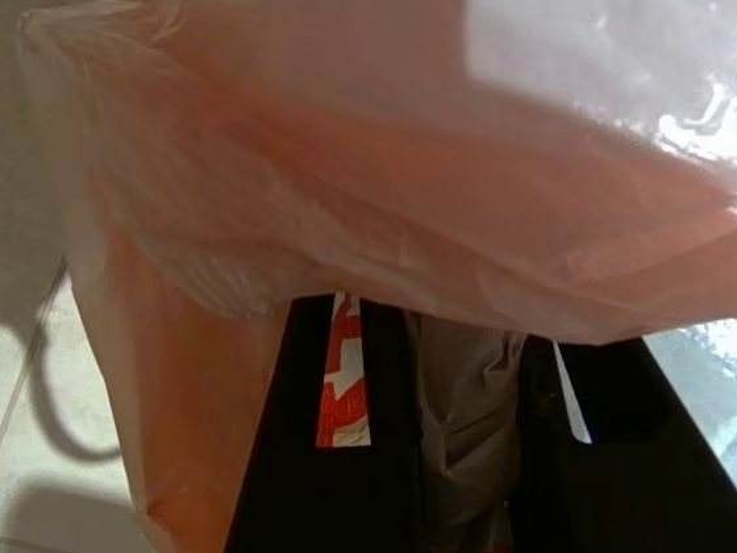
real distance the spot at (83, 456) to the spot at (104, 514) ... 0.031 m
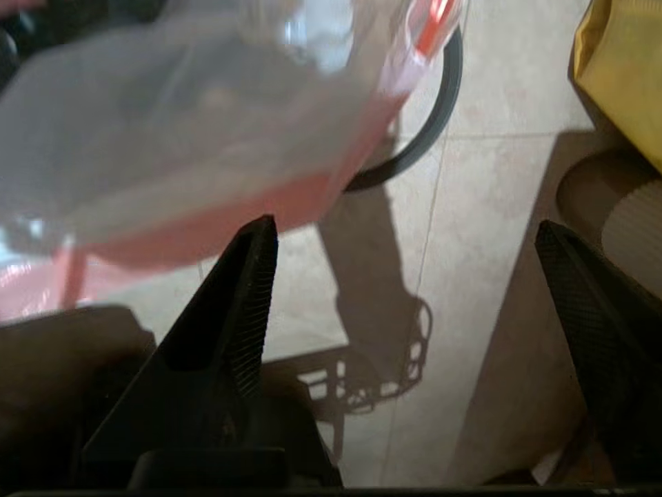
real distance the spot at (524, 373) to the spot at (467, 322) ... 0.258 m
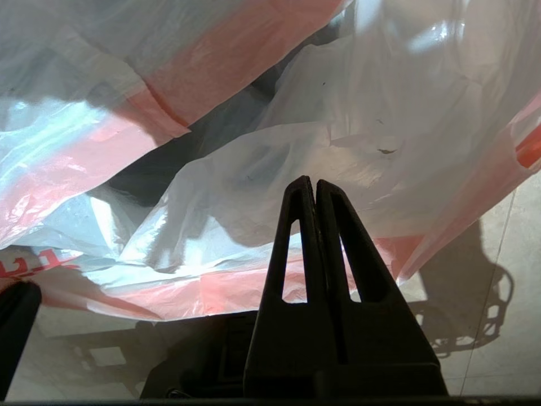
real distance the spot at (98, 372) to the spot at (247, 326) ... 0.448 m
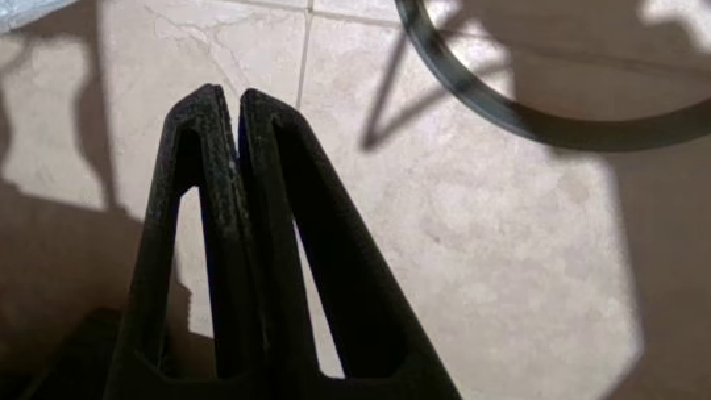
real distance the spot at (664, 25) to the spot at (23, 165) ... 0.467 m
